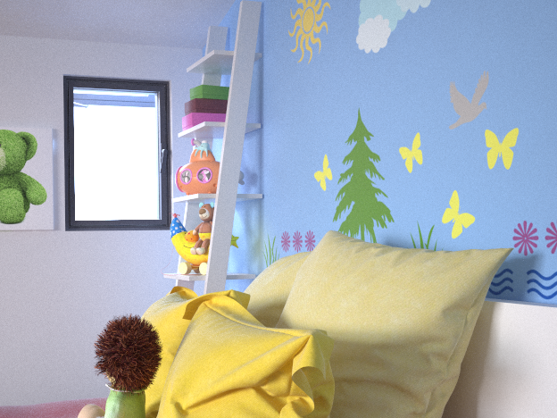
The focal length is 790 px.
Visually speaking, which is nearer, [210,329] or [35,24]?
[210,329]

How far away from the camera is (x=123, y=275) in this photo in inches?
137

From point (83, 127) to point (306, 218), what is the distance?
132 cm

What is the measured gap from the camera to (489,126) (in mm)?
1855

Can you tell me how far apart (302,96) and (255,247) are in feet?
2.21

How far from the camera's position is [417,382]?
5.36 feet

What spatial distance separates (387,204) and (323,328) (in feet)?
1.96

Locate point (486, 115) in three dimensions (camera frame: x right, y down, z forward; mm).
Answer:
(473, -213, 1866)

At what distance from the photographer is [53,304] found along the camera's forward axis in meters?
3.36

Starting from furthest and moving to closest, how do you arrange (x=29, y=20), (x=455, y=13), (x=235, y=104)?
(x=29, y=20)
(x=235, y=104)
(x=455, y=13)

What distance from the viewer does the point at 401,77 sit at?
2.18 m

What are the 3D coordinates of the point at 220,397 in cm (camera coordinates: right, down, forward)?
(-11, 37, 154)

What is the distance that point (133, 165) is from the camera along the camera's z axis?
3.60 m

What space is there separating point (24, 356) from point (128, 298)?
517 mm

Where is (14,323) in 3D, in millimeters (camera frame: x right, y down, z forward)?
(-1126, 490, 3286)

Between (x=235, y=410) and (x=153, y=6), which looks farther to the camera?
(x=153, y=6)

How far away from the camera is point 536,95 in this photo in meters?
1.72

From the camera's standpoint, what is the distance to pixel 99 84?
3.52 meters

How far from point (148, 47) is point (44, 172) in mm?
752

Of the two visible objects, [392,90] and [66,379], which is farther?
[66,379]

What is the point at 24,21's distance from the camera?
324 cm

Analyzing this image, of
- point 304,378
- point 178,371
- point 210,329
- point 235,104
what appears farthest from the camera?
point 235,104

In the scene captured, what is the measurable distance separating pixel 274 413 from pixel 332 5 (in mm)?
1482
